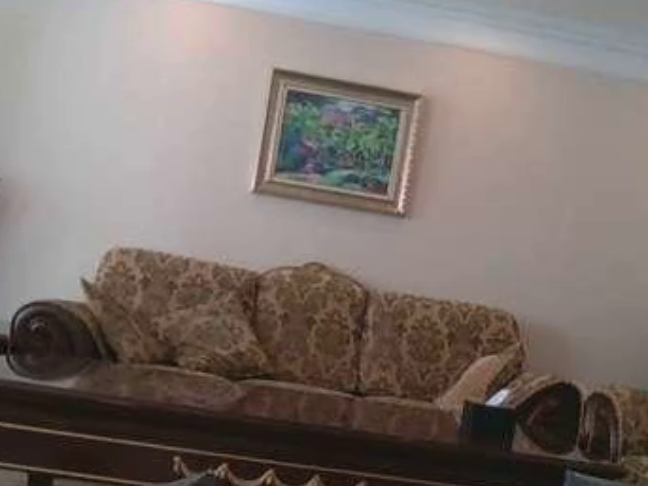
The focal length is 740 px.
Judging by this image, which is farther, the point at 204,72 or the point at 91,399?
the point at 204,72

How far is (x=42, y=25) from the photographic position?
3939 millimetres

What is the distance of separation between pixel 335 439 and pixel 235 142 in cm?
246.4

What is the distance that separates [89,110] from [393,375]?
204.9cm

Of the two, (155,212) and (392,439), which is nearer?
(392,439)

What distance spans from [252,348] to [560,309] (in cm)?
168.4

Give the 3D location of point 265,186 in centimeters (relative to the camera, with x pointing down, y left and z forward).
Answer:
(-28.5, 29.7, 389.0)

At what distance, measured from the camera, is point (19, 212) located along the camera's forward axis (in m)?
3.835

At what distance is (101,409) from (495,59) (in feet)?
10.007

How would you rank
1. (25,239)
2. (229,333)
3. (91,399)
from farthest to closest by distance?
(25,239) > (229,333) > (91,399)

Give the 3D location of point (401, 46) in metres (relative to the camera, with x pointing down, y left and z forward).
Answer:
(-1.029, -0.414, 4.004)

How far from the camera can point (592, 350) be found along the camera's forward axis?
3.865 meters

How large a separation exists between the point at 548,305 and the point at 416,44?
61.10 inches

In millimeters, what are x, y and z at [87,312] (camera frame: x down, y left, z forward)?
(280, 927, 2938)

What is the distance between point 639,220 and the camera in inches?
155.81

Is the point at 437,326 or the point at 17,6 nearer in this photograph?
the point at 437,326

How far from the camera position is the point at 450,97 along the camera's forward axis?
13.078 ft

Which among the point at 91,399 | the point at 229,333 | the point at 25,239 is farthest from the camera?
the point at 25,239

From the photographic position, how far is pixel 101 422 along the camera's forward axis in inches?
67.02

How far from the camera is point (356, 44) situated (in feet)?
13.109

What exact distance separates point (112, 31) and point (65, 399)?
8.941 feet

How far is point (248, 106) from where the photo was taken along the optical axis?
393.7 cm

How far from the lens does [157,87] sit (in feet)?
12.891
